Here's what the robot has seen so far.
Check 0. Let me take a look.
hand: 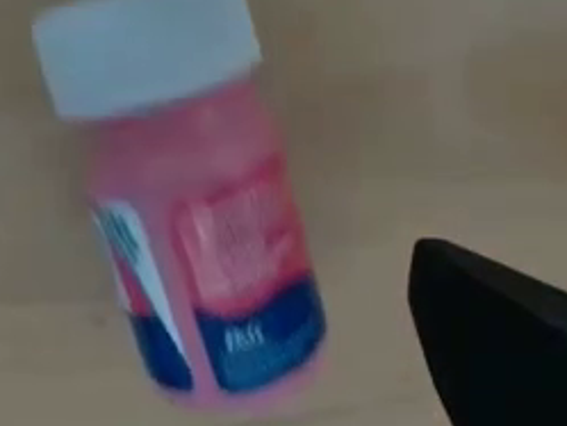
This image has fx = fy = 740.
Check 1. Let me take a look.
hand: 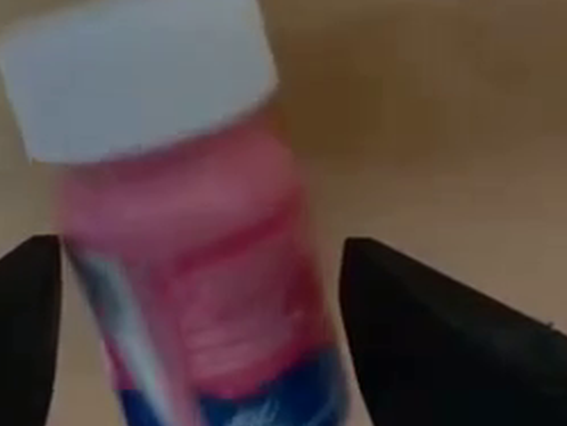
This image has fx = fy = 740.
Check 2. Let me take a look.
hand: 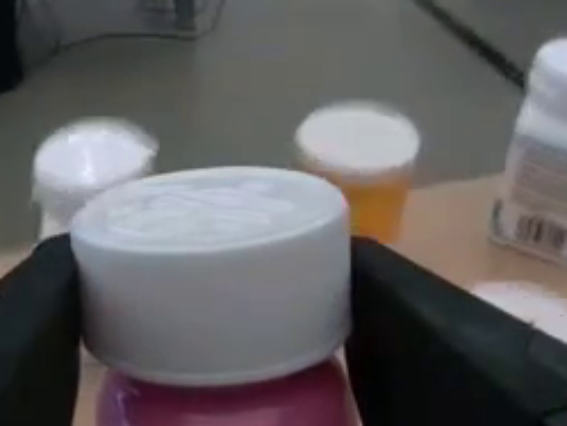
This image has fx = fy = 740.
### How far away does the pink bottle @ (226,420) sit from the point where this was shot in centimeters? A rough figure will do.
It's roughly 9cm from the lens.

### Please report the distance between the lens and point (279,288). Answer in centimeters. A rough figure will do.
It's roughly 9cm from the lens.

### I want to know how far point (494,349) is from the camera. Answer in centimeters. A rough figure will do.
Close to 8cm.

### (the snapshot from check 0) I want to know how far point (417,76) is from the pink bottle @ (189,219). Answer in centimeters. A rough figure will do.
Looks like 6cm.

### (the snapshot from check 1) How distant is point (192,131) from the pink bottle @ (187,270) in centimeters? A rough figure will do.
It's about 2cm.

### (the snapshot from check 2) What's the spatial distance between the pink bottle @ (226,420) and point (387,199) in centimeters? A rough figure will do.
Best guess: 20cm.

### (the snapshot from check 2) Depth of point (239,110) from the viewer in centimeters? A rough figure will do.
Somewhere near 229cm.

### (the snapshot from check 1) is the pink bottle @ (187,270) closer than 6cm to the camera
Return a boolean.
false

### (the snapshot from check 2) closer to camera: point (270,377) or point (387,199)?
Going with point (270,377).

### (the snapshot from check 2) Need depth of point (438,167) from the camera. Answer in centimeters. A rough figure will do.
211cm or so.

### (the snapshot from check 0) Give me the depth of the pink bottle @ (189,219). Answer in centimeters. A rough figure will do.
Around 13cm.

